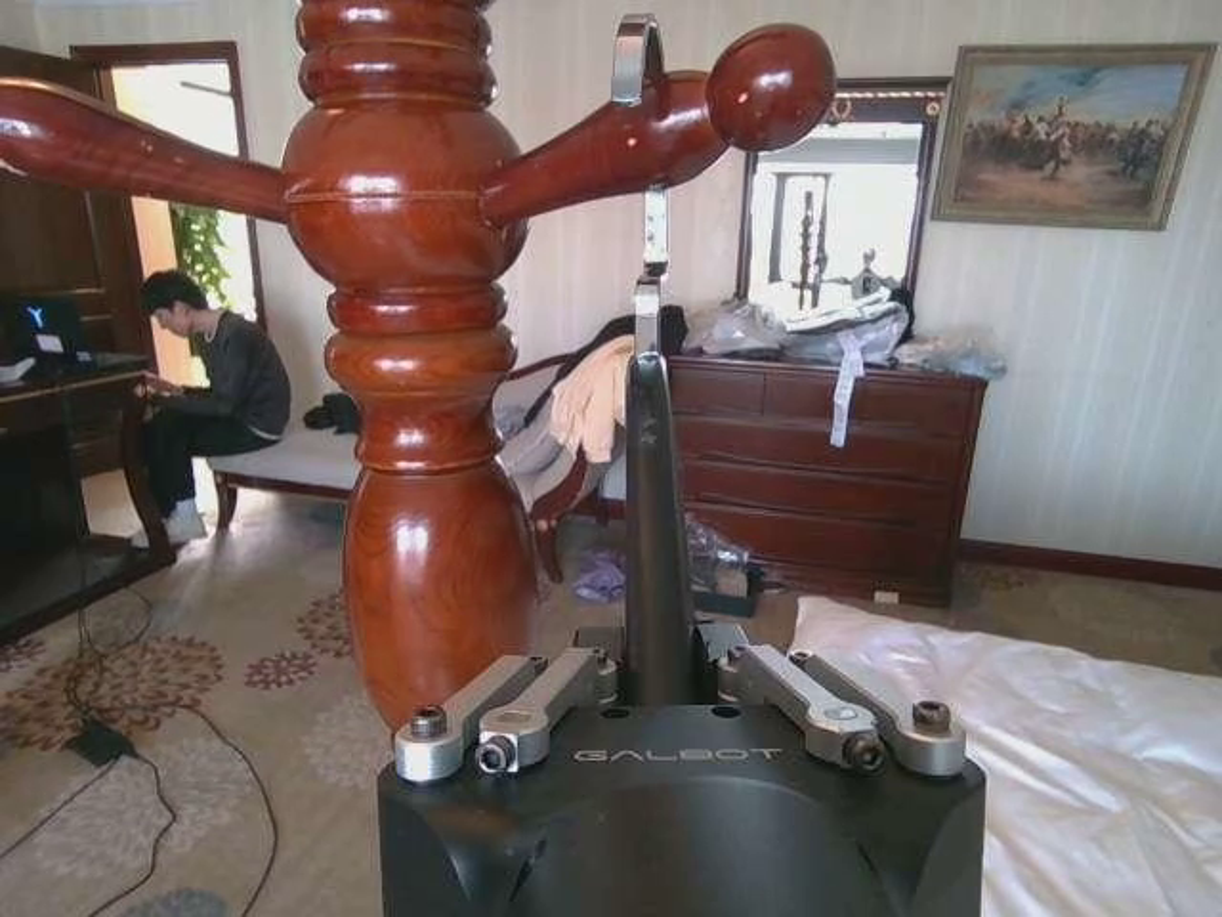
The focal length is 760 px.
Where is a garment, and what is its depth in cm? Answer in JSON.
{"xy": [176, 434], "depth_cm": 302.2}
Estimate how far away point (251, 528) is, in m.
3.407
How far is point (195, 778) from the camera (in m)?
1.889
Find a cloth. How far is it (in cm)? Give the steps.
Position in the image: (249, 377)
Endpoints: (221, 418), (253, 323)
Size in the image = sqrt((253 - 221)^2 + (418 - 323)^2) = 100 px
Physical size: about 41.3 cm
Depth = focal length * physical size / size in the image = 760 * 41.3 / 100 = 313.9 cm
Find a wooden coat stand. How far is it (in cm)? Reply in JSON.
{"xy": [405, 191], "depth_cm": 24.9}
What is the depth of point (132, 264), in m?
4.044
